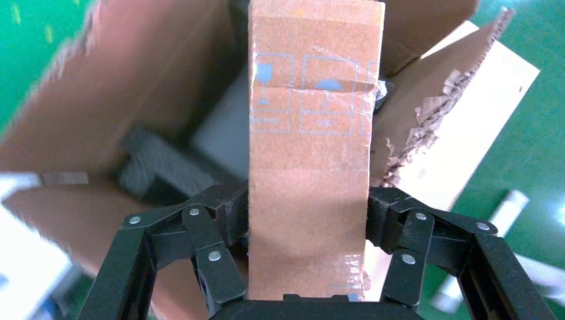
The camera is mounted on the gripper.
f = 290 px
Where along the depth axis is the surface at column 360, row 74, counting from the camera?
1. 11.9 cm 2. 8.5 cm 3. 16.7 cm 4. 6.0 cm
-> 1
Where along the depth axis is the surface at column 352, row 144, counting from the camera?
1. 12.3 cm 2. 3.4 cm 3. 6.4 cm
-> 1
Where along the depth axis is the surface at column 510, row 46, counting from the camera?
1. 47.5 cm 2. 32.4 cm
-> 1
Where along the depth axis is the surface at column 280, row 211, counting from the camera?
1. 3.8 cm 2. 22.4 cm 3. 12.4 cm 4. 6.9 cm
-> 3
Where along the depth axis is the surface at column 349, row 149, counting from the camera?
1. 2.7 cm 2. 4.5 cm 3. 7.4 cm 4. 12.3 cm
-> 4
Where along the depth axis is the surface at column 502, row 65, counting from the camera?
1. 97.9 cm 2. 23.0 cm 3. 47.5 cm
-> 3
